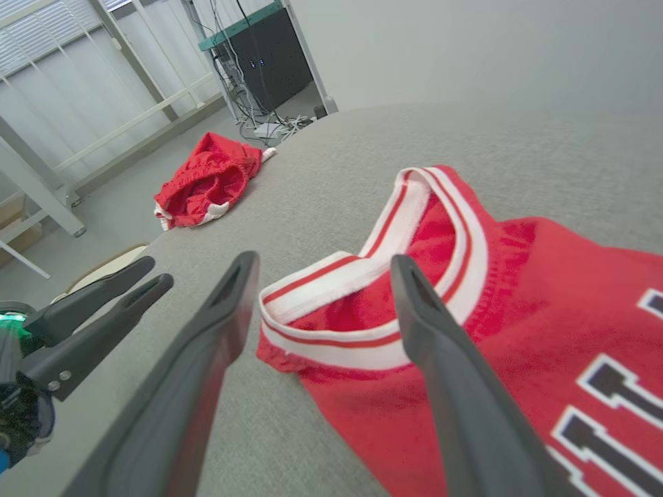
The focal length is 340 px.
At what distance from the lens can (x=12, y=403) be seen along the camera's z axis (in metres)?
0.17

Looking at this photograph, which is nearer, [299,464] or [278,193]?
[299,464]

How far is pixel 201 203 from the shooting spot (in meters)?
0.40

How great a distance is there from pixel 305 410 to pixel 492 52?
680 millimetres

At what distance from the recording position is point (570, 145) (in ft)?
0.91

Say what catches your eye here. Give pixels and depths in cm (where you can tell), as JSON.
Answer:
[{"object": "jersey", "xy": [544, 310]}, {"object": "shorts", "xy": [206, 179], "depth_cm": 42.1}]

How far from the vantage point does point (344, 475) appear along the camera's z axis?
6.11 inches

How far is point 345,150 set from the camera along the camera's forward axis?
419mm

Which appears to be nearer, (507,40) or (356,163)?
(356,163)

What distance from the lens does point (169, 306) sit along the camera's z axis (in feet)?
0.97

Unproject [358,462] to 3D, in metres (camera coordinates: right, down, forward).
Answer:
(0.012, 0.100, 0.158)

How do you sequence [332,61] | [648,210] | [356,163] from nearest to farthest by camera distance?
[648,210]
[356,163]
[332,61]

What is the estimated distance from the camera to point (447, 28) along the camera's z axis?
63.0 centimetres

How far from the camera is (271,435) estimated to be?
0.18m

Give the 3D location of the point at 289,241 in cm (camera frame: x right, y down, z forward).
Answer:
(-3.8, -0.7, 30.2)

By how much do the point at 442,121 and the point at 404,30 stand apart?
42.7 centimetres

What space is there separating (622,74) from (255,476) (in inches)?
26.81

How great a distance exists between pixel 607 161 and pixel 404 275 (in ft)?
0.80
